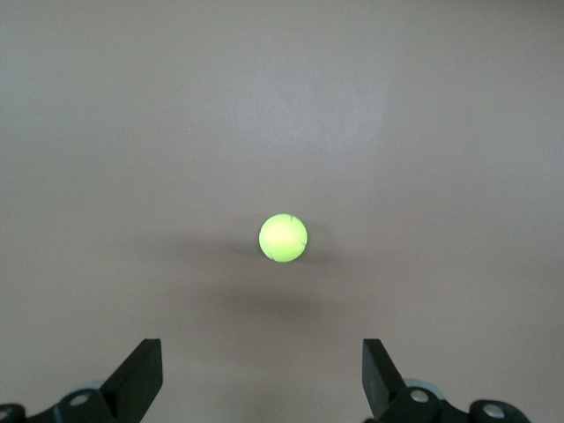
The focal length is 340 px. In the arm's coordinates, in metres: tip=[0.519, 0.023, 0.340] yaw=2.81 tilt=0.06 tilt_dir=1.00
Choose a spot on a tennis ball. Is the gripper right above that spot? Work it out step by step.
Tennis ball: at (283, 237)
Where the gripper would land: (280, 227)
Offset right in the image ≈ 0.005 m
Offset up in the image ≈ -0.013 m
Image right, in the arm's axes = (cos(yaw), sin(yaw)) = (cos(2.81), sin(2.81)) = (-0.946, 0.326)
Image up, in the arm's axes = (-sin(yaw), cos(yaw)) = (-0.326, -0.946)
Move = offset right * image right + offset up * image up = 0.005 * (-0.946, 0.326) + (-0.013) * (-0.326, -0.946) = (0.000, 0.014) m
New position = tip + move = (0.519, 0.023) + (0.000, 0.014) = (0.519, 0.037) m
Length of the move = sqrt(0.000^2 + 0.014^2) = 0.014 m
Lined up (within 0.02 m)? 0.014 < 0.02, so yes
